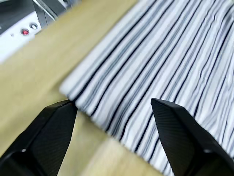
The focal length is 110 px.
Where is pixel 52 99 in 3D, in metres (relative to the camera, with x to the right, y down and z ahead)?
(-0.056, 0.004, 0.098)

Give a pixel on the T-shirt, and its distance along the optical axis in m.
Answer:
(146, 73), 0.127 m

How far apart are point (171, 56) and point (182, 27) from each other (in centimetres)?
5.5

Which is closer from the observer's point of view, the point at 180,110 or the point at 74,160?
the point at 180,110

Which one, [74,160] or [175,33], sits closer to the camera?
[74,160]

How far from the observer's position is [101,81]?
0.10 m

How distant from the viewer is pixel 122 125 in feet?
0.37

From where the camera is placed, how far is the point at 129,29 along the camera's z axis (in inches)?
5.06

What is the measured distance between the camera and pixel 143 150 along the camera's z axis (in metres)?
0.12

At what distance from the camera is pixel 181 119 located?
60 millimetres

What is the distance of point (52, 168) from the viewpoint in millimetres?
63

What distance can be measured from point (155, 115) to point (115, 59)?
67mm

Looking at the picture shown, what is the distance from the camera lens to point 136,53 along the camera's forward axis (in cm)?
12.7

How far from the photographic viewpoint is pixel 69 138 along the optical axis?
0.09 meters

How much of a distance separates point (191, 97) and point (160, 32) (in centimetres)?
9.3

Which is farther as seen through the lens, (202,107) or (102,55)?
(202,107)

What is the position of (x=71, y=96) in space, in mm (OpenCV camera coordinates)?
(-40, 2, 98)
